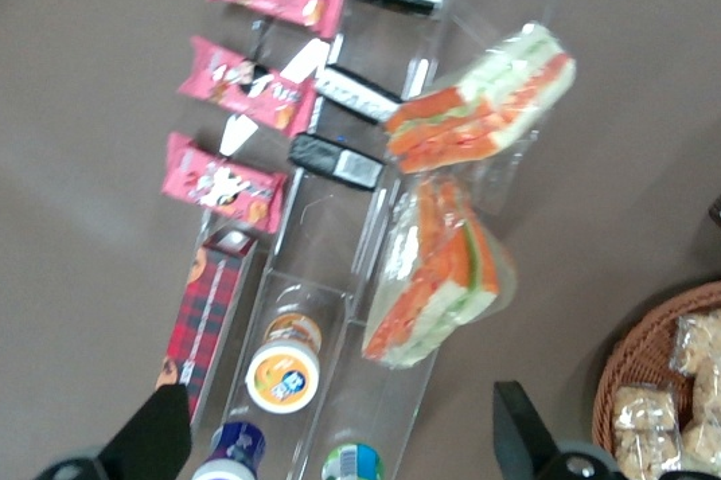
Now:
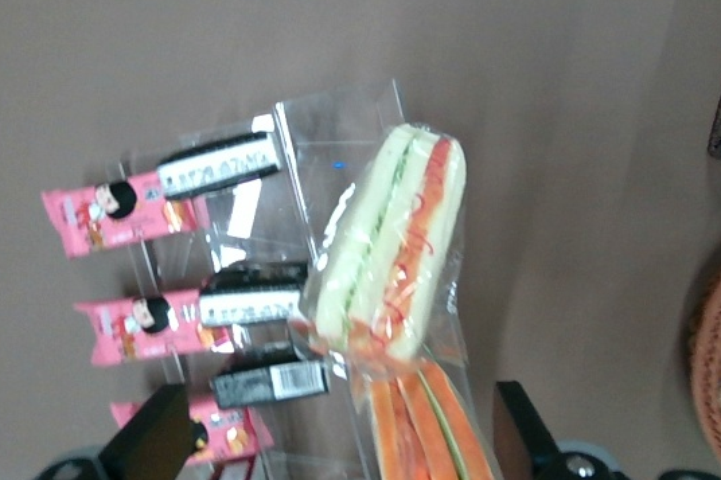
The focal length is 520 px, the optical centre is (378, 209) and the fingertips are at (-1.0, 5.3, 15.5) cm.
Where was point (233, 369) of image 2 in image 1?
[315, 136]
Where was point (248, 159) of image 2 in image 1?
out of view
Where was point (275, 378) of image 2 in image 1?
[342, 159]
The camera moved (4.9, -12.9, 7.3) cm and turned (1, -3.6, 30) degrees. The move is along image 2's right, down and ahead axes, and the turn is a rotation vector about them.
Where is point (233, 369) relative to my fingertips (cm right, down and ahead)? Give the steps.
In image 1: (315, 136)
Lens distortion: small
Without the rotation = (315, 136) rotated by (-1, 3.6, -30) degrees = (321, 178)
Shift in y = 178 − 369 = -191 px
Pixels from centre = 178 − 209 = -31 px
Depth = (focal length × move down − pixels from centre × move ahead) ÷ shift = (520 × (-12.9) − (-31) × 7.3) ÷ (-191) = (-6708 − (-226.3)) ÷ (-191) = -6481.7 ÷ (-191) = 33.9 cm
Right of the camera = (x − centre x) × depth ÷ focal length = (233 − 378) × 33.9 ÷ 520 = -9.5 cm
Down from the camera = (y − centre y) × depth ÷ focal length = (369 − 209) × 33.9 ÷ 520 = 10.4 cm
From the fingertips = (right, down, depth) − fingertips = (-9.5, 10.4, 33.9) − (-1.0, 5.3, 15.5) = (-8.5, 5.1, 18.4) cm
Between the fingers? no
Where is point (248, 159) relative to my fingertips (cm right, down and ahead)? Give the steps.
In image 1: out of view, so can't triangulate
Estimated depth ≈ 32.0 cm
Right of the camera = (x − centre x) × depth ÷ focal length = (248 − 378) × 32.0 ÷ 520 = -8.0 cm
Down from the camera = (y − centre y) × depth ÷ focal length = (159 − 209) × 32.0 ÷ 520 = -3.1 cm
From the fingertips = (right, down, depth) − fingertips = (-8.0, -3.1, 32.0) − (-1.0, 5.3, 15.5) = (-7.0, -8.4, 16.5) cm
Between the fingers? no
